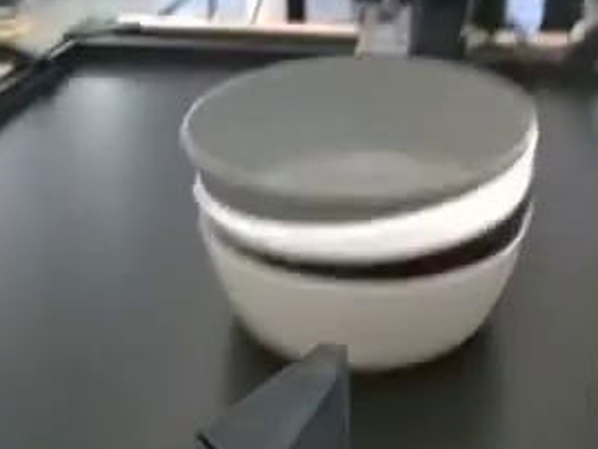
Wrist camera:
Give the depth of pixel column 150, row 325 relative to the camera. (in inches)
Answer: 14.9
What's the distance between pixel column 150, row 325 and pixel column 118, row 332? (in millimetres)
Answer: 15
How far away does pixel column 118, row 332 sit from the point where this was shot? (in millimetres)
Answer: 374
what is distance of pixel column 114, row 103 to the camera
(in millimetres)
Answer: 663
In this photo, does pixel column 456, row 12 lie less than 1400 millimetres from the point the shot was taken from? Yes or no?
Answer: yes
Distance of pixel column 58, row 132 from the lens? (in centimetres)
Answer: 60.8
